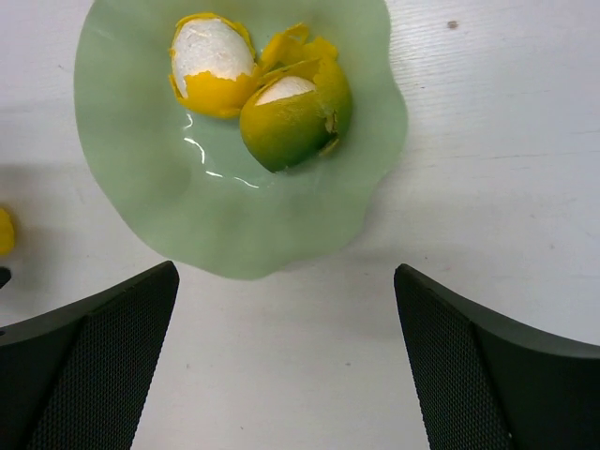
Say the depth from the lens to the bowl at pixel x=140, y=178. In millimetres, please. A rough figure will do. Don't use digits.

Two hundred eighty millimetres.

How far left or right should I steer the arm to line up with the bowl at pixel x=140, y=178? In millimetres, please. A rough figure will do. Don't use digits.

Left one hundred seventeen millimetres.

